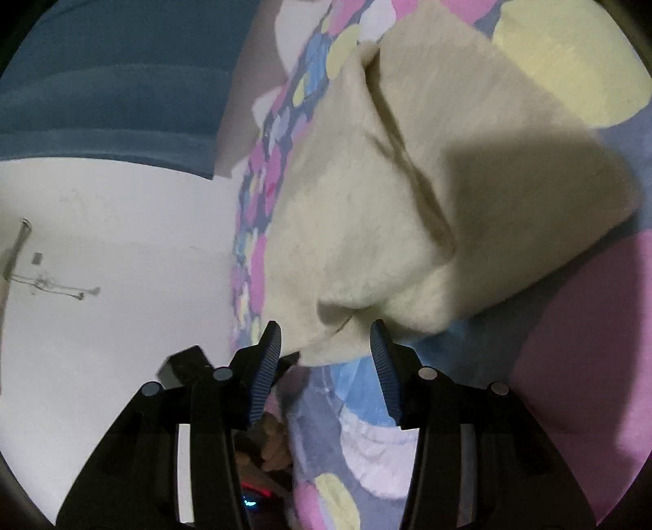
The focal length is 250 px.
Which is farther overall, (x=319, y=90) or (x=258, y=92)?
(x=258, y=92)

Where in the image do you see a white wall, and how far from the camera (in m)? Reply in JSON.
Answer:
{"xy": [114, 265], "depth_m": 1.039}

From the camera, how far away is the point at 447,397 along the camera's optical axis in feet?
0.208

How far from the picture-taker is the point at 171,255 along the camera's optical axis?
47.26 inches

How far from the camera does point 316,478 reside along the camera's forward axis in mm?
175

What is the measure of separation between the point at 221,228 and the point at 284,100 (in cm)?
79.9

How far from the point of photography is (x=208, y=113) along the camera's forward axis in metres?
0.553

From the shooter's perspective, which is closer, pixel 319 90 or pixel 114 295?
pixel 319 90

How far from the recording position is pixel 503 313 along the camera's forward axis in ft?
0.256

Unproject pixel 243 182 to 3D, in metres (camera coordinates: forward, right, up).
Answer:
(0.905, -0.318, 0.312)

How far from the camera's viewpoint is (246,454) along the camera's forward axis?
210mm

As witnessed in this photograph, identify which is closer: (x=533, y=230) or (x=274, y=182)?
(x=533, y=230)

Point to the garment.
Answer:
(407, 183)

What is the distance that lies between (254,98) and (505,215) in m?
0.796

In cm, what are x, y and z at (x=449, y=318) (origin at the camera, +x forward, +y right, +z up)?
(10.0, 5.5, -2.5)

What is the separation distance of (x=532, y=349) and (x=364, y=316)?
9.9cm

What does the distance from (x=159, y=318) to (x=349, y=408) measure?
128.1 centimetres

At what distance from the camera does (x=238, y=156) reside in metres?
0.827

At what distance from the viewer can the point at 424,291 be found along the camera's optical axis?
0.113 meters
